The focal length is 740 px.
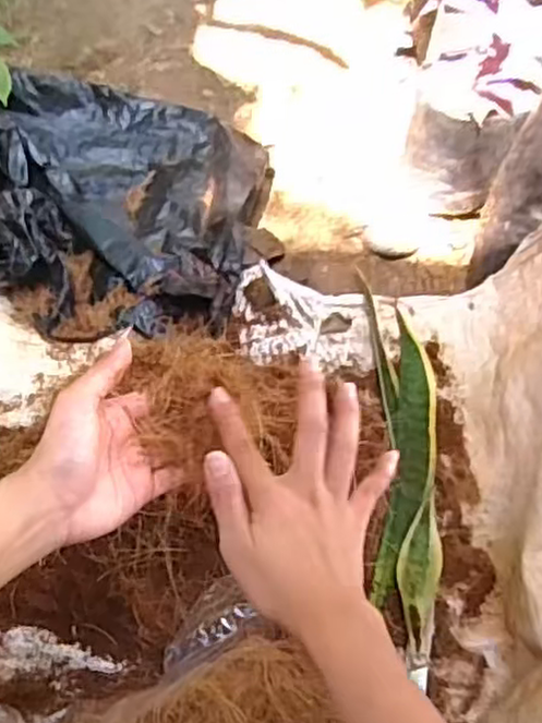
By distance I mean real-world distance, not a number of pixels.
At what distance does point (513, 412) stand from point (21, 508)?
54.6cm

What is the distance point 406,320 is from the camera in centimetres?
85.3

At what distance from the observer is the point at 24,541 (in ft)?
1.114

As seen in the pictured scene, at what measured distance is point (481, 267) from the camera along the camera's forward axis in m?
0.892

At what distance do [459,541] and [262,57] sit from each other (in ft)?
2.378

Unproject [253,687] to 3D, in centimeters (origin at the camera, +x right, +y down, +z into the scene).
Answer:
(-1.1, 22.4, 47.0)

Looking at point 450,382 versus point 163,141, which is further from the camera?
point 163,141

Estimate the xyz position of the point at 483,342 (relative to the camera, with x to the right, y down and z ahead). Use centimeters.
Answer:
(21.9, -0.7, 84.0)

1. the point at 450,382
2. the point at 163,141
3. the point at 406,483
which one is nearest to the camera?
the point at 406,483

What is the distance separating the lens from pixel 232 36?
3.695 ft

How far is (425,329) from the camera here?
0.867 m

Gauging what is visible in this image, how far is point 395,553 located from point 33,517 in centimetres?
42.1

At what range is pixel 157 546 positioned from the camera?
611 mm

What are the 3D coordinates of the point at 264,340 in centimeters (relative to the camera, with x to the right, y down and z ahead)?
(-1.1, -1.3, 83.0)

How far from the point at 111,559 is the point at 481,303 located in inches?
19.29

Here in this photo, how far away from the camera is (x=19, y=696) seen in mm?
571

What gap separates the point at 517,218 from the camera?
2.743 ft

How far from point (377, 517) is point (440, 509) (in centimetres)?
8.2

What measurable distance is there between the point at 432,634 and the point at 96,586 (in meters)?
0.305

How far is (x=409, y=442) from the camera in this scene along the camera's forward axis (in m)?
0.750

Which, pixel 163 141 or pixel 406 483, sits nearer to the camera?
pixel 406 483

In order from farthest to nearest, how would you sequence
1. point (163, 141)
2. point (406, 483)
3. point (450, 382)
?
point (163, 141) → point (450, 382) → point (406, 483)
